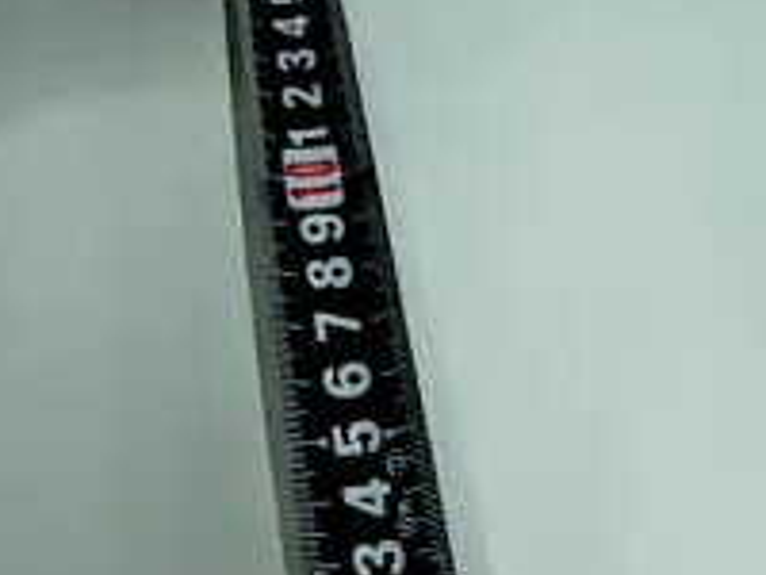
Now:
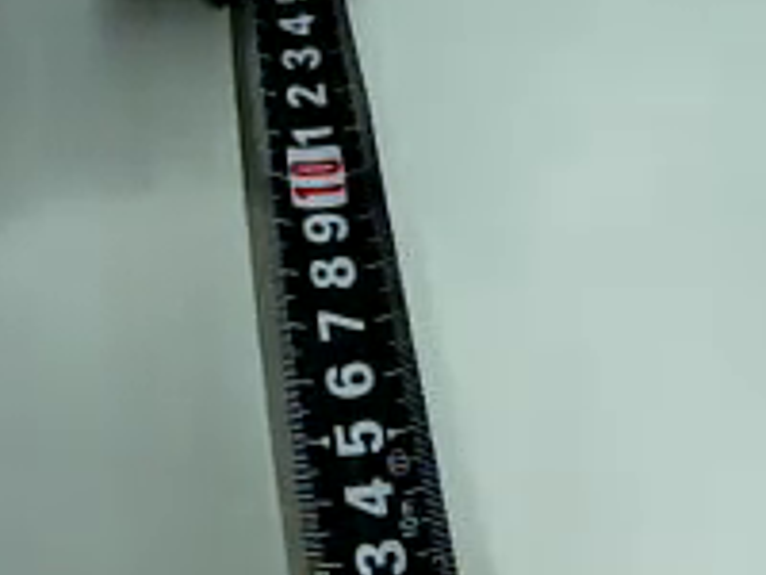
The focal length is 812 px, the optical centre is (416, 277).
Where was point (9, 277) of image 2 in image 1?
[3, 183]
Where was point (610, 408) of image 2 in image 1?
[566, 299]
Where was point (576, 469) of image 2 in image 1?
[532, 355]
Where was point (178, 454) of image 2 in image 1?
[151, 338]
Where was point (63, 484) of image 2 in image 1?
[41, 369]
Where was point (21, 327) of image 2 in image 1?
[11, 227]
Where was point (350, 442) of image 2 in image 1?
moved
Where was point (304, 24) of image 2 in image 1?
out of view
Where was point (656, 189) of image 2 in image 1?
[613, 105]
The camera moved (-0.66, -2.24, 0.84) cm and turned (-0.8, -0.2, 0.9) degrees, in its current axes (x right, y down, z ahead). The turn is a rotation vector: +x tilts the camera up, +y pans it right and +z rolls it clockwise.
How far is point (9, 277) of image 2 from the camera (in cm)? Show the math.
Same point in image 1: (3, 183)
Lens distortion: too large to triangulate
Estimated depth ≈ 16.0 cm
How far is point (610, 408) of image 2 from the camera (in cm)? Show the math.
Same point in image 1: (566, 299)
Lens distortion: small
With the camera's turn undone = (566, 299) rotated by (0.8, 0.2, -0.9) degrees = (569, 285)
Shift in y = 285 - 408 = -123 px
Pixels from centre = 285 - 277 = 8 px
Depth = (focal length * move down - pixels from centre * move ahead) / shift = (812 * (-2.24) - 8 * 0.84) / (-123) = (-1818.88 - 6.72) / (-123) = -1825.6 / (-123) = 14.8 cm
